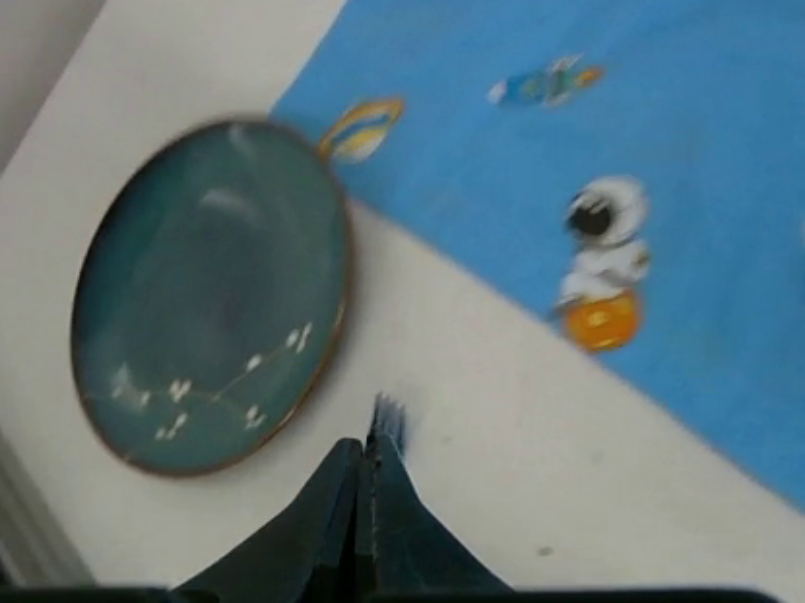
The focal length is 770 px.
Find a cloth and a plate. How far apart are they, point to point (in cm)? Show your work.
Cloth: at (788, 45), depth: about 32.6 cm
Plate: at (216, 278), depth: about 45.9 cm
Gap in the image plane: about 28.9 cm
Depth gap = 45.9 - 32.6 = 13.3 cm
Total distance = sqrt(gap in the image plane^2 + depth gap^2) = sqrt(28.9^2 + 13.3^2) = 31.8 cm
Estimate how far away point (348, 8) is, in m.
0.465
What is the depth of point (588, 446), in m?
0.337
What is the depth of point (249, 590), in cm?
7.7
